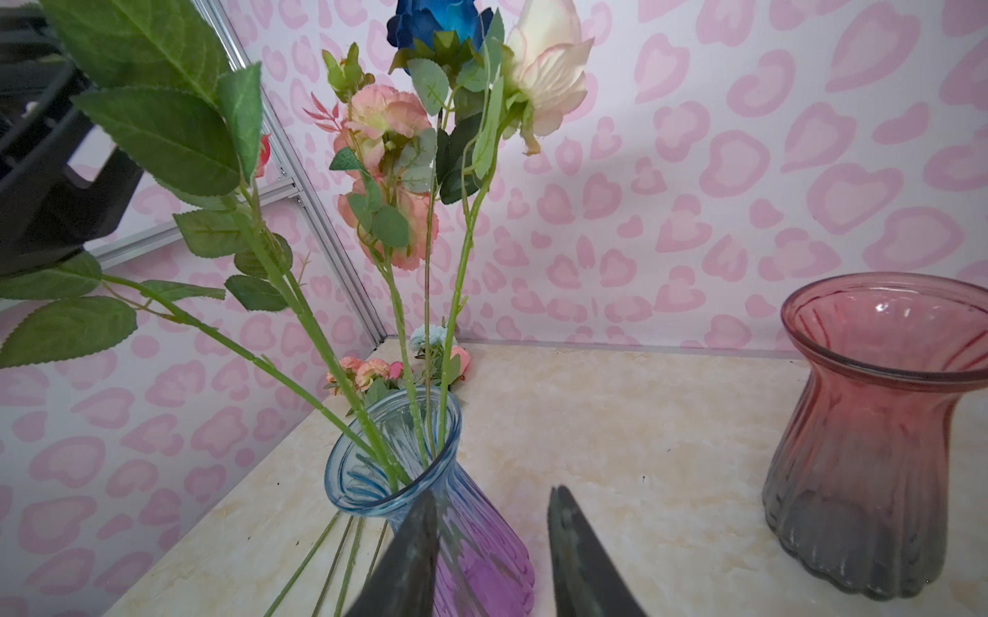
> If the arm carries something sideways from the red vase seen at [890, 335] to the blue vase seen at [485, 575], which direction does it move across the picture, right or left? Answer in JSON.
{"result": "left"}
> If the aim is to nudge the blue vase seen at [485, 575] so it ends up nearer the red vase seen at [890, 335], should the gripper contact the blue vase seen at [485, 575] on its left or right side from the camera's perspective? Answer in JSON.
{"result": "left"}
